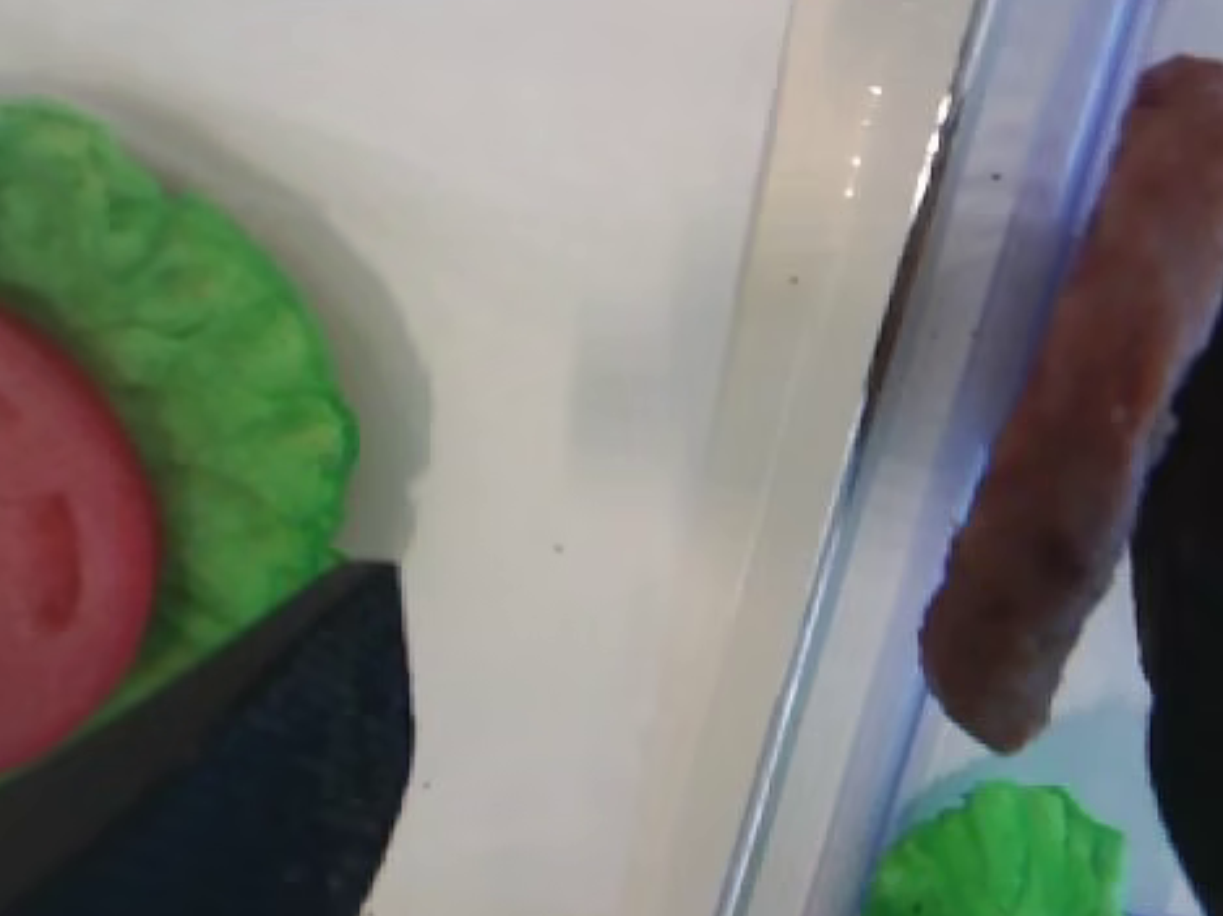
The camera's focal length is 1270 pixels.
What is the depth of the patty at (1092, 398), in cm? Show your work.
Physical size ≈ 1.4 cm
Edge pixels: (1032, 374), (1169, 430)
Apparent size = √((1169 − 1032)² + (430 − 374)²) = 148 px
Depth = focal length × physical size ÷ apparent size = 1270 × 1.4 ÷ 148 = 12.0 cm
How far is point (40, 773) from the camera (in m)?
0.082
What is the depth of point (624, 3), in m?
0.202
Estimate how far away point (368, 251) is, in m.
0.213
